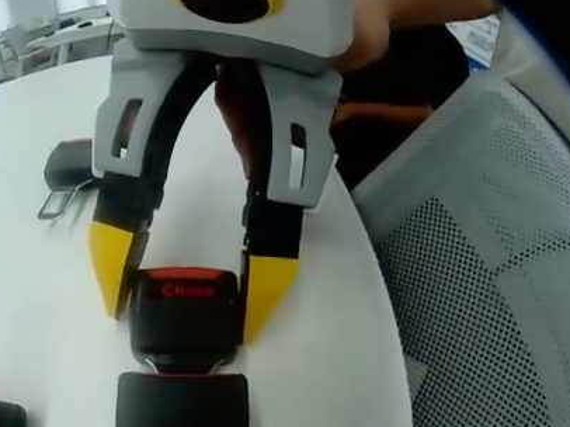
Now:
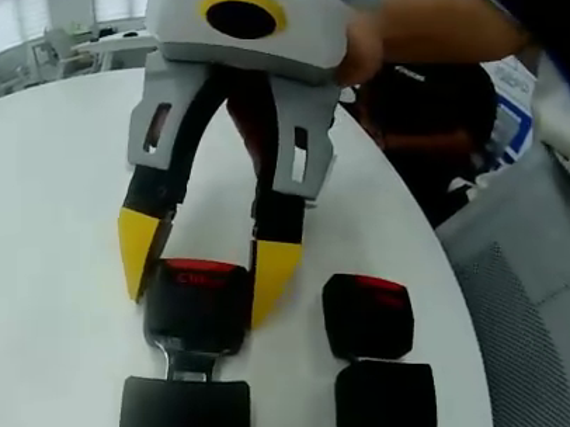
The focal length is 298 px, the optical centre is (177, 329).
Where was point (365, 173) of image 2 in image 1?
hidden
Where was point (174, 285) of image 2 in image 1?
moved
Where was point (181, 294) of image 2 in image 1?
moved
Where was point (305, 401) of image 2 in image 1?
[99, 405]
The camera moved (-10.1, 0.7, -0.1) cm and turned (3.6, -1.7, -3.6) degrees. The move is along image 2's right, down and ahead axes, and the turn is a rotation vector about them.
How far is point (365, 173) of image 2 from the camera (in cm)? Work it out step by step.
Match in image 1: hidden, so can't triangulate
Depth ~ 24.2 cm
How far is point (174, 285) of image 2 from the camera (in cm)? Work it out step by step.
Match in image 1: it moved, so can't triangulate
Depth ~ 13.8 cm
